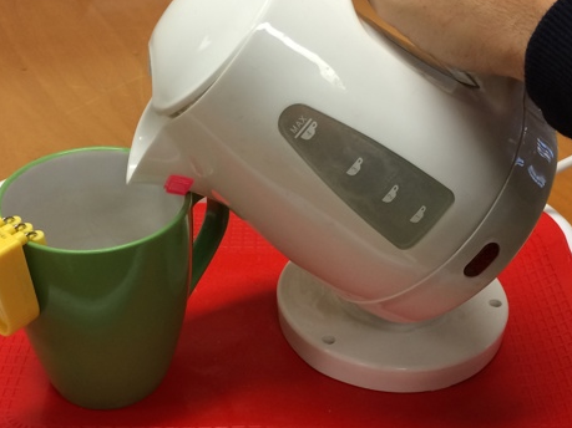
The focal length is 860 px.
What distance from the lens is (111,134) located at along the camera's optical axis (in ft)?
2.30

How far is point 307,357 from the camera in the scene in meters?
0.50

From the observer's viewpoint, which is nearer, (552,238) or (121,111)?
(552,238)

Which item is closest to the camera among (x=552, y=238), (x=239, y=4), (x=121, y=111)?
(x=239, y=4)

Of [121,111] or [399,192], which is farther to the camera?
[121,111]

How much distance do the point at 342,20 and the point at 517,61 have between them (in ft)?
0.27

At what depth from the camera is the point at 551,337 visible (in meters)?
0.52

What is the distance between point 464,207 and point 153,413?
199 millimetres

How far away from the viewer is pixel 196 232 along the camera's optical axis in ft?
1.91

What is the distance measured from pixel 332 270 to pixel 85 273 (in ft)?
0.41

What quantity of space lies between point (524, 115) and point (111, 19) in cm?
55

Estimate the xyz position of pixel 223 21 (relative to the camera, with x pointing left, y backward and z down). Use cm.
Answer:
(3, -38, -9)

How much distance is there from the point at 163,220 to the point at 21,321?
0.33 feet

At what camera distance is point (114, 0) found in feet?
3.00

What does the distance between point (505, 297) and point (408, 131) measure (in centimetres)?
18

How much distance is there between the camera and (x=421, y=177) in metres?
0.40

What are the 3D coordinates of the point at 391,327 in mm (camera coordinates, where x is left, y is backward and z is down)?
(-61, -504, 66)

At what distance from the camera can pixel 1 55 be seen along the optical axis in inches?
31.7

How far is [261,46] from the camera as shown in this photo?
377 millimetres

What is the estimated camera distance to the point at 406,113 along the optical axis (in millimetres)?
396

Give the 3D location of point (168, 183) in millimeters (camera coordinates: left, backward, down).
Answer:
(59, -432, -15)

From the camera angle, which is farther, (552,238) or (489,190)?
(552,238)

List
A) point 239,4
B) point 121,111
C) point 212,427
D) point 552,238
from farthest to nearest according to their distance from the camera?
point 121,111, point 552,238, point 212,427, point 239,4
